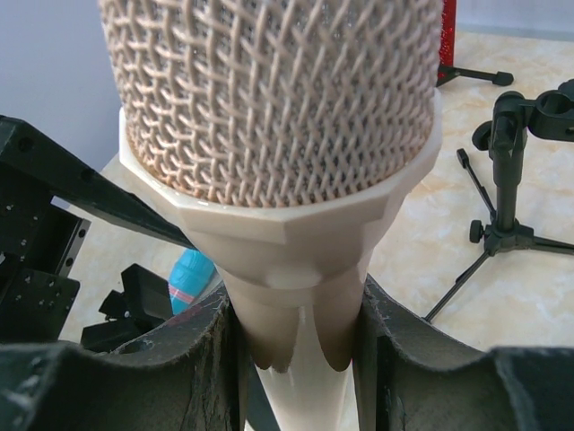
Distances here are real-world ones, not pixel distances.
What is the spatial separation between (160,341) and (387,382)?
0.045 metres

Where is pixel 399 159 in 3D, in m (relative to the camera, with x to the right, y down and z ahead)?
(0.020, -0.010, 0.066)

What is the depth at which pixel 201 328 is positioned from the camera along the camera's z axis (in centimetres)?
8.6

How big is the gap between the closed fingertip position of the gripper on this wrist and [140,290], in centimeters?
11.2

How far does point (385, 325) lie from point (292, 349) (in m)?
0.028

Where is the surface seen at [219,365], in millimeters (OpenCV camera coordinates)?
(-15, 33, 85)

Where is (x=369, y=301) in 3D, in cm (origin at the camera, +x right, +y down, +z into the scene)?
(2.2, 2.3, 10.3)

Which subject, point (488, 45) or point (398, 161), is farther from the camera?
point (488, 45)

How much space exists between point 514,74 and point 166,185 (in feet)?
1.701

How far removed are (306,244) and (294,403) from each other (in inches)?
3.05

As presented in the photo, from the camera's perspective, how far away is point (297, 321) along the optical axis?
9.3cm

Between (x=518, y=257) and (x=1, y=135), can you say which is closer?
(x=1, y=135)

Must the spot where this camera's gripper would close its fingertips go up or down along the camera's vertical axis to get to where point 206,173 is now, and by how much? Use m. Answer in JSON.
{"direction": "up", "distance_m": 0.028}

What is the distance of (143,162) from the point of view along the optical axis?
0.233 ft

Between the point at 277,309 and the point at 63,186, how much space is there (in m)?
0.166

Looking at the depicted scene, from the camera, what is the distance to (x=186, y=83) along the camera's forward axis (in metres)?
0.058

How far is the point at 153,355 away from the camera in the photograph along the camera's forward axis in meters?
0.068

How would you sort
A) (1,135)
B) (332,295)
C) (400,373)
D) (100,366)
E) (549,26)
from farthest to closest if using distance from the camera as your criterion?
(549,26), (1,135), (332,295), (400,373), (100,366)

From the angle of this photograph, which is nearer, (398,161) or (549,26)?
(398,161)

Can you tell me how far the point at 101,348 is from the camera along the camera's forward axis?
212 millimetres

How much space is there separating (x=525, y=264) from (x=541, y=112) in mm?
194

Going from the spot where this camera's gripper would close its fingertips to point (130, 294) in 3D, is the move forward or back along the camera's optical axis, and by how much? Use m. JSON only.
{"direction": "forward", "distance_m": 0.068}

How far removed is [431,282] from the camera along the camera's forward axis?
1.228ft

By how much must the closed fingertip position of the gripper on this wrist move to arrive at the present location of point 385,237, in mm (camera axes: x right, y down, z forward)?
(102, 3, 273)

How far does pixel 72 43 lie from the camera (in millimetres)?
681

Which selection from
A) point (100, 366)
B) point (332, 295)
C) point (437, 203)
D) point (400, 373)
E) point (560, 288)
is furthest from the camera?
point (437, 203)

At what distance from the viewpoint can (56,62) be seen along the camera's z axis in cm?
67.5
